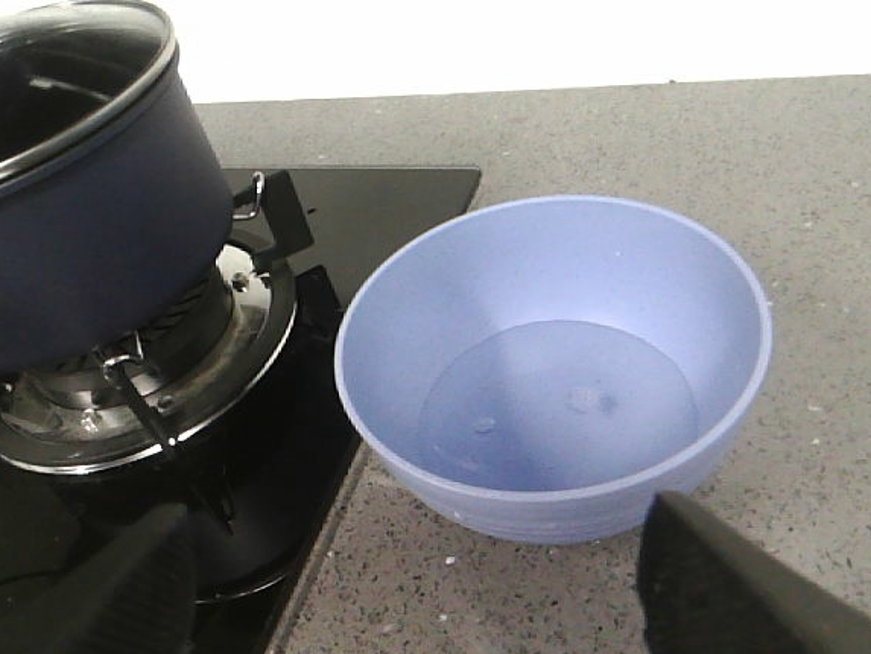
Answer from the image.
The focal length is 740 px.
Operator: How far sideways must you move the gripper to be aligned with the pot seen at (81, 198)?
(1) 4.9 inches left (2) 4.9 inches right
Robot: (1)
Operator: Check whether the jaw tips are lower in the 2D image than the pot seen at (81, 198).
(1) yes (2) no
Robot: (1)
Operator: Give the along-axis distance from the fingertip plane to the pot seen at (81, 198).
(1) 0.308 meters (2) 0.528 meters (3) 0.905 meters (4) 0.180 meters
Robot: (4)
